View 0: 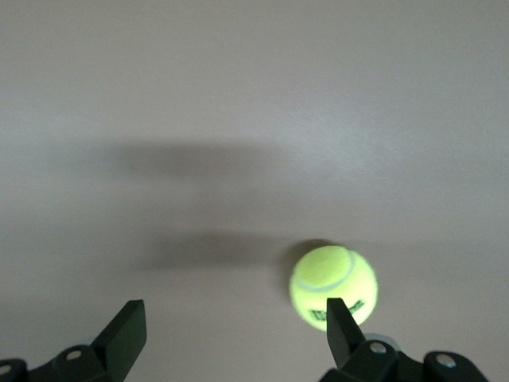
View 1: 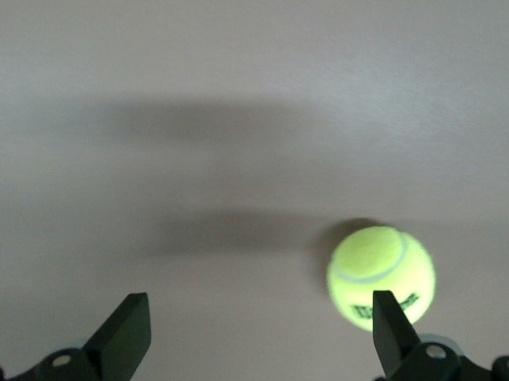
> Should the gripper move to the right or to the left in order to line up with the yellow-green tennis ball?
Right.
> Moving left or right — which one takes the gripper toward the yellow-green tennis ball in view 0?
Right.
